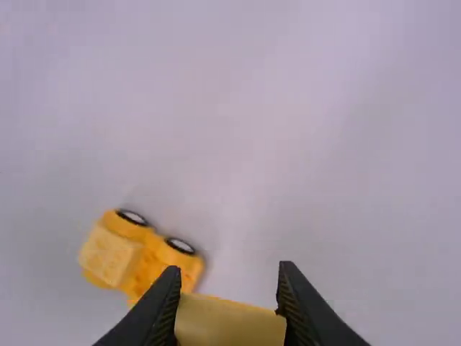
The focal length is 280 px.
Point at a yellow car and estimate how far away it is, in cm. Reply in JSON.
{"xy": [124, 256], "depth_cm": 20.4}
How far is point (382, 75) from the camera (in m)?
0.224
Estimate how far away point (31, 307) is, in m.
0.255
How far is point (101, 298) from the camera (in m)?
0.243
